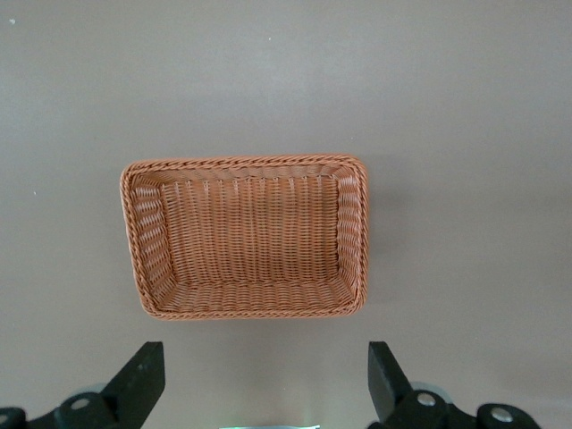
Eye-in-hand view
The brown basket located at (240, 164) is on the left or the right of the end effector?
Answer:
Left
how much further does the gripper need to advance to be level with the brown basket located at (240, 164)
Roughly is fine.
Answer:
31 cm
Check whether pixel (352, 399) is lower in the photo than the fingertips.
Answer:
Yes
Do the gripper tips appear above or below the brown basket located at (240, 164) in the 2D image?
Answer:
Below
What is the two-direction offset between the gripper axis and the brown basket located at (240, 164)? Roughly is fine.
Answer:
Left 5 cm and up 11 cm
